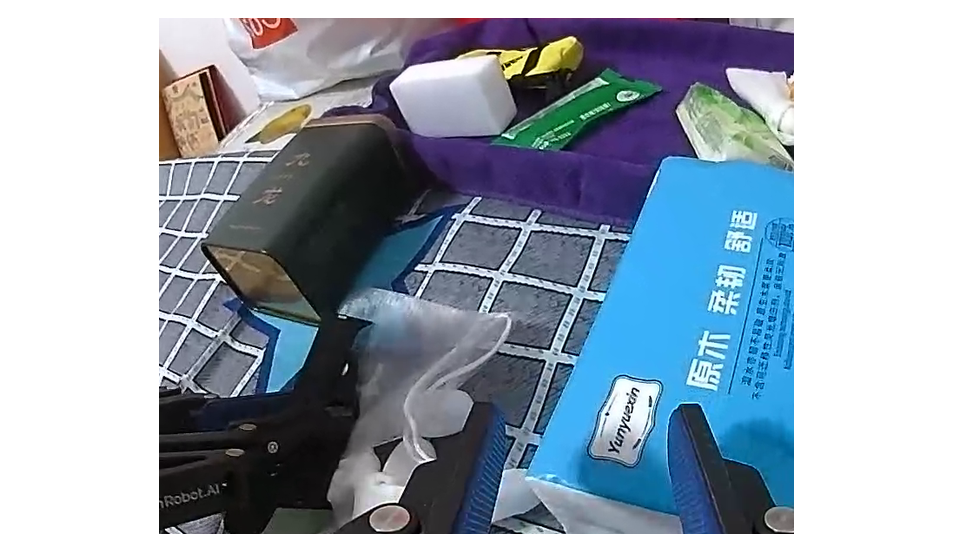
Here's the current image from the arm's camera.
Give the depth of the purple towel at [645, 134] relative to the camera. 32.4 cm.
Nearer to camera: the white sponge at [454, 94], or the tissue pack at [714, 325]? The tissue pack.
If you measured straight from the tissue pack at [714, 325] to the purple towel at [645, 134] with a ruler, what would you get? 20.4 cm.
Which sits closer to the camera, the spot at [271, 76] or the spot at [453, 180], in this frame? The spot at [453, 180].
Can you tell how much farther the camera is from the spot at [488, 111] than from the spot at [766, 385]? 21.3 cm.
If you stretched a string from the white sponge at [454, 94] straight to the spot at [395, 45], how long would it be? 19.9 cm.
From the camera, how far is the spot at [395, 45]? 49.9 cm.
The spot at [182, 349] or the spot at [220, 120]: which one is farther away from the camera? The spot at [220, 120].
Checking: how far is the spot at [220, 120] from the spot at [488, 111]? 73.0 cm.
